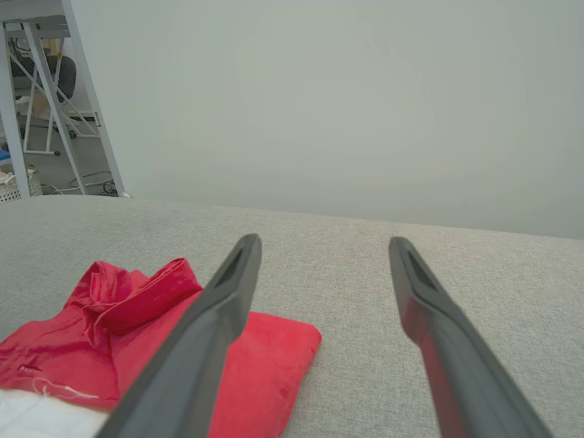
What's the distance from my viewpoint to point (505, 225)? [cm] 63.0 centimeters
Camera-to-point (210, 328) range? [cm] 7.4 centimeters
Need the farther of point (349, 307) and point (466, 270) from the camera. point (466, 270)
Please verify whether the lens is less than 18 centimeters from point (242, 270). yes
Estimate the camera's range to point (146, 391). [cm] 5.9 centimeters
